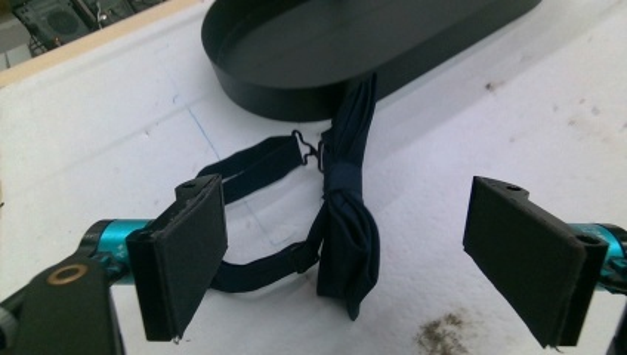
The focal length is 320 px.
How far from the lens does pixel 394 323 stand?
0.464 feet

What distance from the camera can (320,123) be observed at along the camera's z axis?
208 mm

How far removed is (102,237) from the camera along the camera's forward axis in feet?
0.250

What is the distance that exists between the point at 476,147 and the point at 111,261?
0.184 meters

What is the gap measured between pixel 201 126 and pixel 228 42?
88 millimetres

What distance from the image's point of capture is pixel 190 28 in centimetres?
28.6

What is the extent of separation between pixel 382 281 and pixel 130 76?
0.816 feet

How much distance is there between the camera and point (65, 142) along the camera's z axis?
228mm

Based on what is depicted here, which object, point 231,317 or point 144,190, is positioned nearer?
point 231,317

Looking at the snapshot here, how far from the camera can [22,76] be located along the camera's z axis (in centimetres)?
30.9

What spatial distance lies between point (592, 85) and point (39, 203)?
0.355 metres

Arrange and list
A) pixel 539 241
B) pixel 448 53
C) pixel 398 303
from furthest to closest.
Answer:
pixel 448 53 > pixel 398 303 > pixel 539 241

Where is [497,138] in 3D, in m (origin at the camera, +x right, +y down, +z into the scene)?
(0.107, -0.023, 0.187)

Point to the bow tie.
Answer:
(343, 215)

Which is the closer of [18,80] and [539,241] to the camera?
[539,241]

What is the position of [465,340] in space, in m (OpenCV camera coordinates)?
(0.064, 0.069, 0.134)

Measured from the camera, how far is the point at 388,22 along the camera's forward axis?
10.06 inches

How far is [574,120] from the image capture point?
187 mm
